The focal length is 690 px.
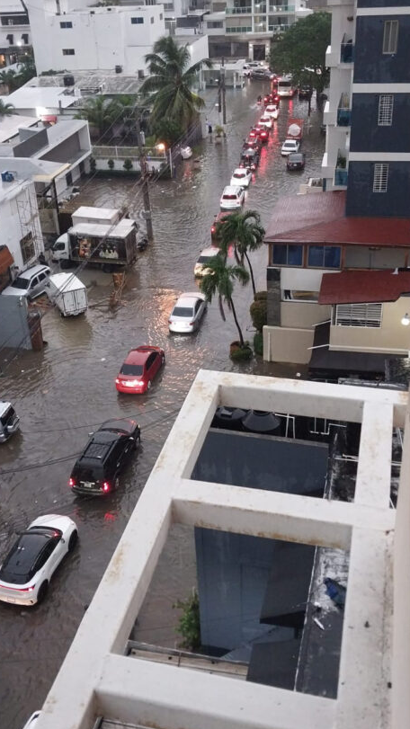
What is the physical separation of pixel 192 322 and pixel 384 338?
27.3 feet

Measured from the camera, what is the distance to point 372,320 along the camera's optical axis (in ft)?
73.7

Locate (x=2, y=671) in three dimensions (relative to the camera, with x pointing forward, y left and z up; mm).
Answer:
(15161, 4390, -6621)

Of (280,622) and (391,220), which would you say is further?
(391,220)

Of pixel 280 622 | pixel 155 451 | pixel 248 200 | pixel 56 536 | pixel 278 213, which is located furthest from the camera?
pixel 248 200

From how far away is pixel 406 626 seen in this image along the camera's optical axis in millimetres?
5162

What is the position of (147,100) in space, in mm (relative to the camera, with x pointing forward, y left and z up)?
(49013, 4221, 19251)

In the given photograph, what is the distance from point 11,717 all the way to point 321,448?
8.47m

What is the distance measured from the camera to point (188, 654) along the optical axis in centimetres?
865

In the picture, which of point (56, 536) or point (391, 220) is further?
point (391, 220)

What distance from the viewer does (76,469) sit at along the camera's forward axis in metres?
19.5

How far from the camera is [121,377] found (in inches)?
955

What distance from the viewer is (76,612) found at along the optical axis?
1644 cm

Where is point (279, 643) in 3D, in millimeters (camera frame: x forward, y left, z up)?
(9712, -1023, -3842)

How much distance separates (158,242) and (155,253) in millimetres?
1641

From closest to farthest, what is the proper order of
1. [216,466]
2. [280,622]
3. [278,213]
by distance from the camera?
[280,622] → [216,466] → [278,213]

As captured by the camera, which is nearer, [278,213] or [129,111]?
[278,213]

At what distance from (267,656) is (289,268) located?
16543 mm

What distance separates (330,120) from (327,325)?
33.9 ft

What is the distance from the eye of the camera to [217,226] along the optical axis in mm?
27195

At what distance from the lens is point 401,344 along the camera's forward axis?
2283cm

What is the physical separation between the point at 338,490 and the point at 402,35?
17.8 metres

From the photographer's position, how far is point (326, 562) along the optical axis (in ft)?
32.0
